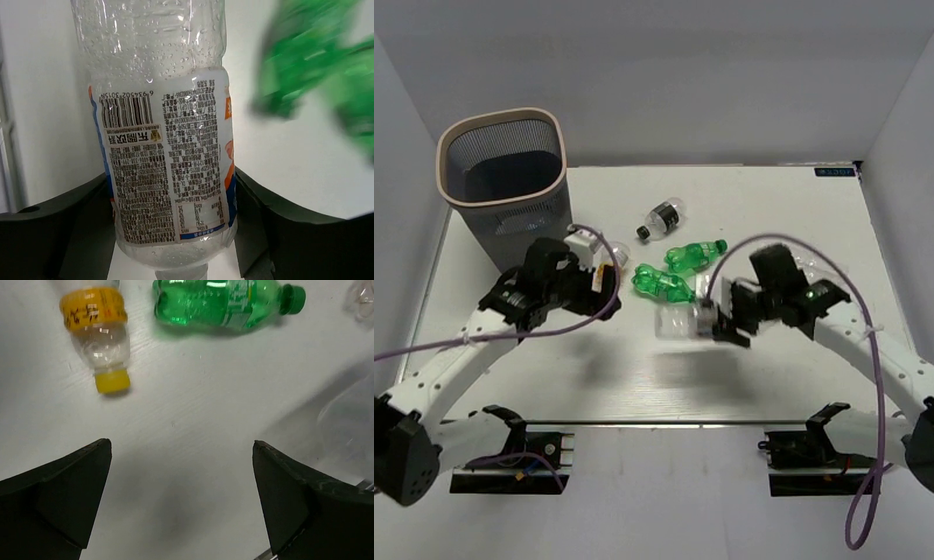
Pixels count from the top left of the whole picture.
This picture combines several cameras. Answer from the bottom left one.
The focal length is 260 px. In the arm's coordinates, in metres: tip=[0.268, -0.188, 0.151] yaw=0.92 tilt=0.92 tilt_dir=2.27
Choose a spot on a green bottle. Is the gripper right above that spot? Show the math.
Green bottle: pixel (224, 294)
Spot straight below the gripper: (153, 432)
Gap right in the picture ≈ 0.058 m
Gap up in the picture ≈ 0.130 m
Picture right, in the arm's axes = (cos(yaw), sin(yaw)) = (cos(0.92), sin(0.92)) = (0.606, 0.796)
Picture up, in the arm's axes = (-sin(yaw), cos(yaw)) = (-0.796, 0.606)
Move = gap right · picture right + gap up · picture up = 0.058 · (0.606, 0.796) + 0.130 · (-0.796, 0.606) = (-0.068, 0.125) m
New position = tip + move = (0.268, -0.188) + (-0.068, 0.125) = (0.200, -0.063) m
Distance to move = √((-0.068)² + 0.125²) = 0.142 m
Lined up (within 0.02 m)? 0.142 ≥ 0.02, so no
